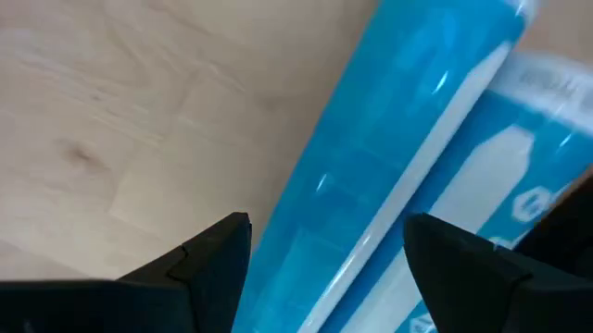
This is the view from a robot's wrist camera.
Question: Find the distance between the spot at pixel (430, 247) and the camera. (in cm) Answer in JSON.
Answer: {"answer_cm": 8.6}

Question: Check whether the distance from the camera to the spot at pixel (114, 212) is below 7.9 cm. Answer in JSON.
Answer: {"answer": false}

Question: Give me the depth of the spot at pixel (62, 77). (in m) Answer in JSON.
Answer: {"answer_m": 0.138}

